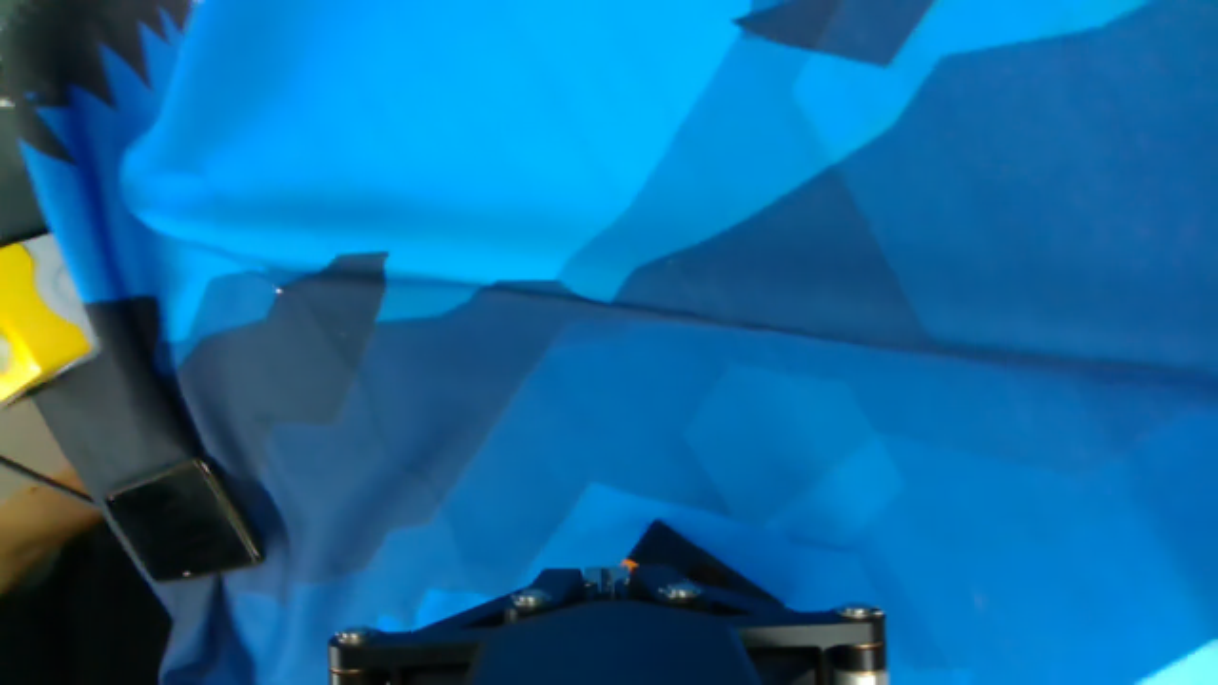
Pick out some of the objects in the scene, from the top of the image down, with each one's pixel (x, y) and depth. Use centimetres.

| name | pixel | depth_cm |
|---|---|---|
| blue patterned cloth | [908, 309] | 30.1 |
| yellow object | [39, 343] | 47.7 |

